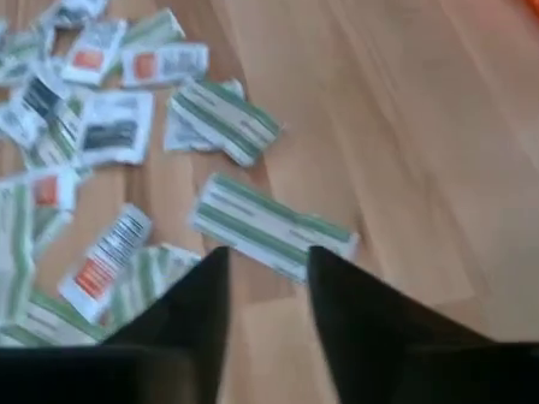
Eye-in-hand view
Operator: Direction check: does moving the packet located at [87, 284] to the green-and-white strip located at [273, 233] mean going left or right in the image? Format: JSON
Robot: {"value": "right"}
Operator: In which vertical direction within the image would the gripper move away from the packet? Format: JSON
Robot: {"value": "up"}
